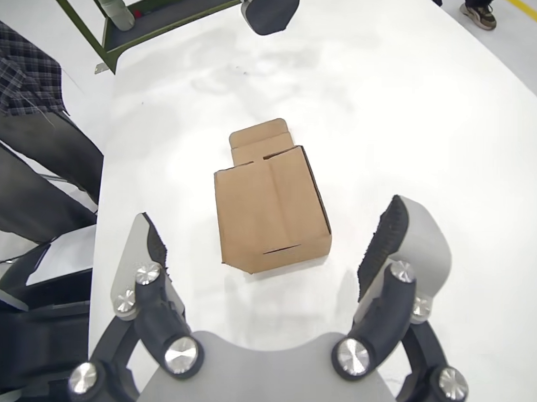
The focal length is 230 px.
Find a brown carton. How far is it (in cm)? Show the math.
Position in the image: (271, 213)
Edges: (217, 208), (315, 183)
Size in pixels = sqrt((315 - 217)^2 + (208 - 183)^2) = 101 px
Physical size ≈ 8.1 cm
Distance = focal length * physical size / size in pixels = 230 * 8.1 / 101 = 18.4 cm
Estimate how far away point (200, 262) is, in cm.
25.6
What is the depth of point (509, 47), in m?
1.254
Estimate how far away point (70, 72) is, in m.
1.878
